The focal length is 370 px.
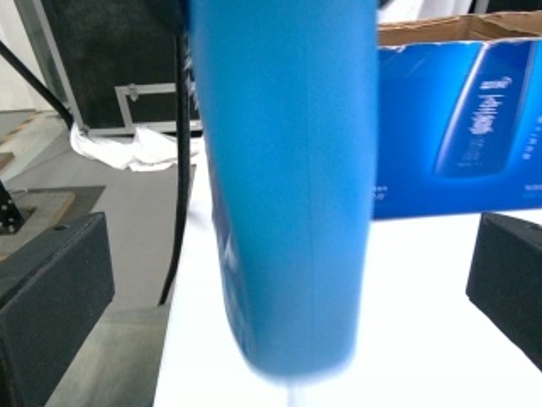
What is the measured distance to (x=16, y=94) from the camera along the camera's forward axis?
2.582 meters

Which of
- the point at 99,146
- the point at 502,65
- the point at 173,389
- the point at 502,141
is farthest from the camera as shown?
the point at 99,146

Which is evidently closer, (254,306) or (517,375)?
(254,306)

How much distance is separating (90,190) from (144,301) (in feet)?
2.573

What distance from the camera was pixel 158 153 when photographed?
1.813 meters

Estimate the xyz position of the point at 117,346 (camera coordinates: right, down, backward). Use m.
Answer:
(-0.175, 0.163, -0.409)

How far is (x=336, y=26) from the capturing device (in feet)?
0.240

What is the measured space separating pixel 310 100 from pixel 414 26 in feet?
1.112

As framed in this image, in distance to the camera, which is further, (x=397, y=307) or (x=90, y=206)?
(x=90, y=206)

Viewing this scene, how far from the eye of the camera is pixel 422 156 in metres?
0.333

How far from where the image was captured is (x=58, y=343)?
0.068 metres

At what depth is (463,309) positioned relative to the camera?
0.278 m

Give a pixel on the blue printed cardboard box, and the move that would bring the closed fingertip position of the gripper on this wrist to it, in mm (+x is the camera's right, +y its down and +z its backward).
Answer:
(480, 119), offset (171, -77, -201)

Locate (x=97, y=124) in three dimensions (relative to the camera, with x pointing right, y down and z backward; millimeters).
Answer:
(-955, -433, -1974)

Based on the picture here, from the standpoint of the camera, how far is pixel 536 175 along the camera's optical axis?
0.350 m

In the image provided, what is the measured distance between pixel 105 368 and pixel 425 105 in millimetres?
412

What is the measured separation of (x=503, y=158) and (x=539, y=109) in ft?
0.156

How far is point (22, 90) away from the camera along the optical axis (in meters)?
2.574
